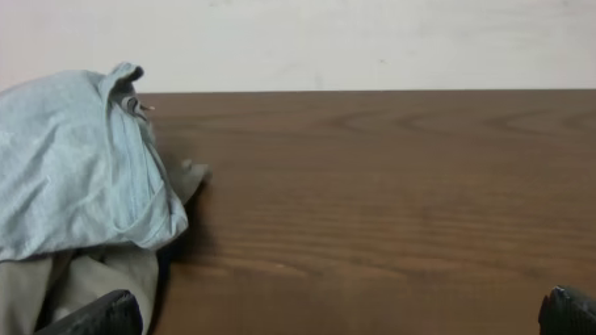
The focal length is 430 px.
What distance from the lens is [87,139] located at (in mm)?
284

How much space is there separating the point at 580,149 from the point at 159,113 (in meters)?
0.520

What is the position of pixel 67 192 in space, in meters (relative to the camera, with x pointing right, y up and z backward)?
(-0.135, -0.015, -0.265)

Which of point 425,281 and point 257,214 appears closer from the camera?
point 425,281

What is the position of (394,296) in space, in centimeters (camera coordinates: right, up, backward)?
(6.9, -9.2, -30.0)

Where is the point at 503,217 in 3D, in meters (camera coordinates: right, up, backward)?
(0.180, -0.044, -0.357)

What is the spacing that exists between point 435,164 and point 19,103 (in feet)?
1.168

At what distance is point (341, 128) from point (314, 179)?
0.109 metres

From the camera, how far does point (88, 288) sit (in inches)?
11.00

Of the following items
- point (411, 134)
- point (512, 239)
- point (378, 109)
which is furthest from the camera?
point (378, 109)

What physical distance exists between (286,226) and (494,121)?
0.299m

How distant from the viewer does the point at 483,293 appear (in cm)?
29.3

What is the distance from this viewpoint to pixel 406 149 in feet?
1.525

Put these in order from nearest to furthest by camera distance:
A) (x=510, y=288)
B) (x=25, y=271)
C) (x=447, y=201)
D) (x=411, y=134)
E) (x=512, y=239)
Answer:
(x=25, y=271)
(x=510, y=288)
(x=512, y=239)
(x=447, y=201)
(x=411, y=134)

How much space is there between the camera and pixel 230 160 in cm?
47.5

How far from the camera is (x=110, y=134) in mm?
286

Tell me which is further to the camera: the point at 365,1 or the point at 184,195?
the point at 365,1

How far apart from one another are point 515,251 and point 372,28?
0.349m

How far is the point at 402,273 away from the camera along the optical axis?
1.040 feet

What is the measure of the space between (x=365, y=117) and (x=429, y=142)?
9.6cm

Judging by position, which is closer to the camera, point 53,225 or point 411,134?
point 53,225

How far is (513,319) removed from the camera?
0.273 metres

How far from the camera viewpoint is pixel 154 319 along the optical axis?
30.7cm
